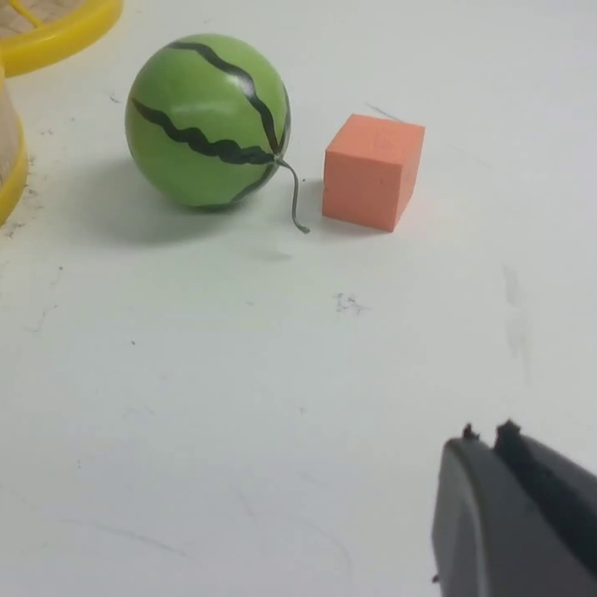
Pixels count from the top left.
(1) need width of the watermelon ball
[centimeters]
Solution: 7.3 cm
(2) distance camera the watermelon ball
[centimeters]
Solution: 31.8 cm
